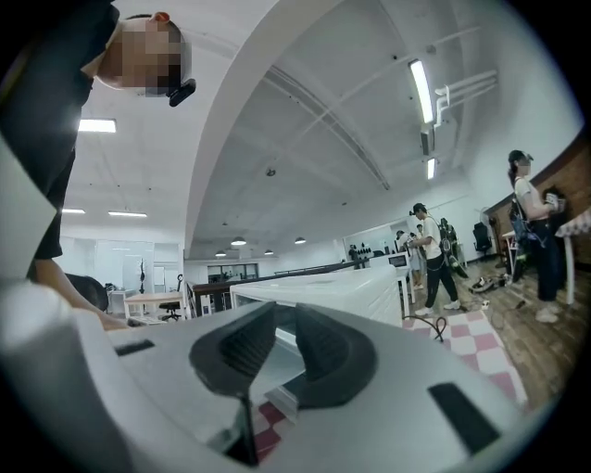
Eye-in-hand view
The camera depth at pixel 394,202 is 477 cm.
The estimated distance from pixel 299,203 to pixel 356,142 is 325 cm.
The camera depth at pixel 176,175 is 273 cm.
Looking at pixel 318,161 and pixel 299,203, the camera sits closer to pixel 318,161.
Pixel 236,243 sits 469 cm from the camera.
The distance of pixel 318,161 from pixel 394,202 is about 359 cm.
The camera sees pixel 356,142 at a depth of 253 cm.
The vector from pixel 296,113 to pixel 176,175 has a length of 322 cm.
